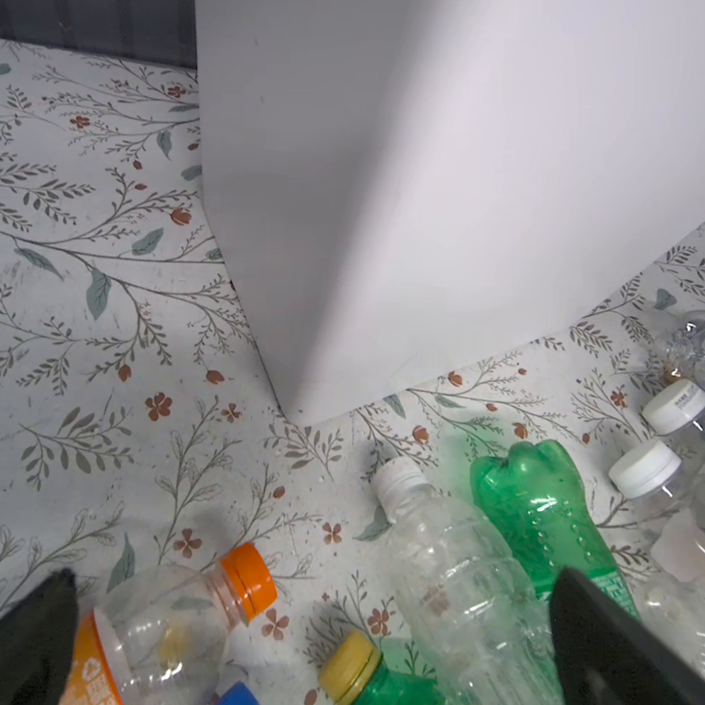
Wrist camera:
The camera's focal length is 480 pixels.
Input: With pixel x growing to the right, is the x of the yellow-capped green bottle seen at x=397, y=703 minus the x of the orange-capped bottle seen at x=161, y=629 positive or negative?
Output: Positive.
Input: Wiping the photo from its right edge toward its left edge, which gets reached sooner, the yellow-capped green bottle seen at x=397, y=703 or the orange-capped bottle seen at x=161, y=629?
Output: The yellow-capped green bottle.
